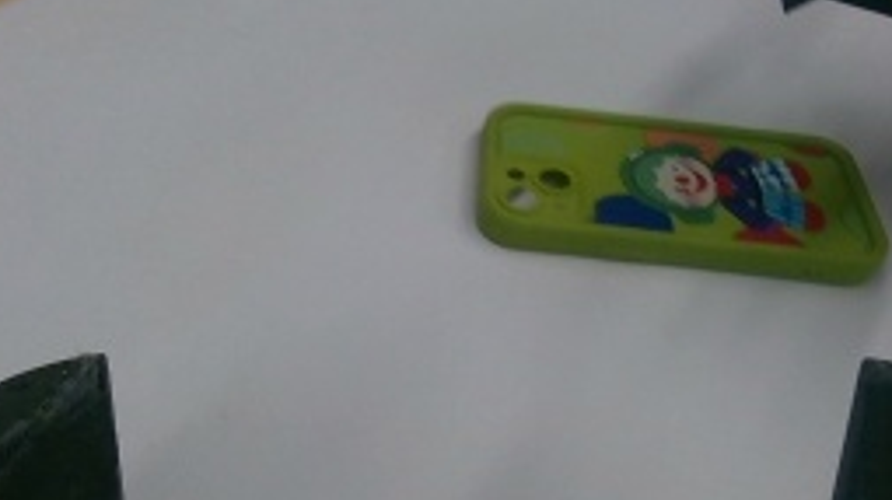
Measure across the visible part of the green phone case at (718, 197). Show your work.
True size ≈ 15.2 cm
Edge pixels: (479, 171), (876, 215)
Size in the image = √((876 - 479)² + (215 - 171)²) = 399 px
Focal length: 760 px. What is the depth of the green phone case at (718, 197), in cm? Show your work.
Distance = focal length · true size / size in the image = 760 · 15.2 / 399 = 29.0 cm
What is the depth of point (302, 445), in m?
0.224
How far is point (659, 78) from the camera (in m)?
0.357
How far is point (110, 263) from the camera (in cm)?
26.4
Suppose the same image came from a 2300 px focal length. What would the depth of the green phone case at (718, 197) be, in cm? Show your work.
Distance = focal length · true size / size in the image = 2300 · 15.2 / 399 = 87.6 cm
